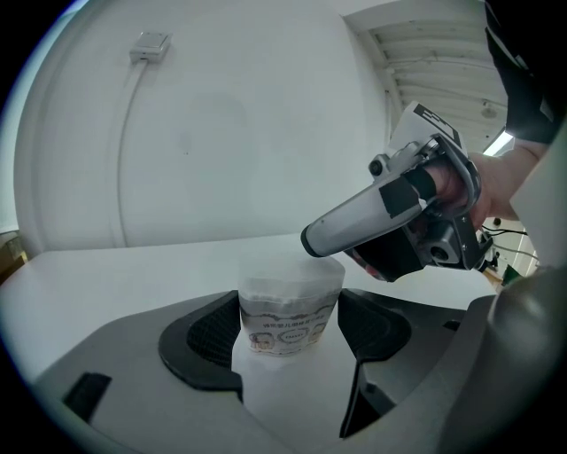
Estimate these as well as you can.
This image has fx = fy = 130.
Work out how far the point at <361, 300> is from the camera's viewpoint. Measure in centimeters. Roughly is fine.
6 cm
distance camera the spot near <289, 310>
Measure in centimeters. Roughly is fine.
7 cm
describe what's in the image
A gripper with black-padded jaws is around a small whitish container with printed writing on a white table, while a second hand-held gripper device reaches in from the right in front of a white wall.
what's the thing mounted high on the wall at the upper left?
a small white box with a cable cover running down
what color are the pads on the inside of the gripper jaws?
The pads are black.
